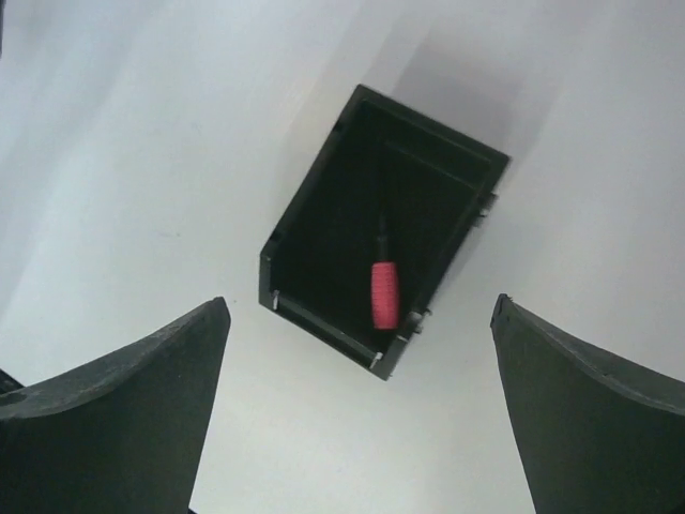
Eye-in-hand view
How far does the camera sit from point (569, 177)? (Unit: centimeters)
35.7
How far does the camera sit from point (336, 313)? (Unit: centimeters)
36.3
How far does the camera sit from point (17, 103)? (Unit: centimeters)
47.1
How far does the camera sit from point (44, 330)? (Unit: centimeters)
44.4
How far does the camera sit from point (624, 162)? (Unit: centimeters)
35.0
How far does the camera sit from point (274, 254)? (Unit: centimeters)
33.5
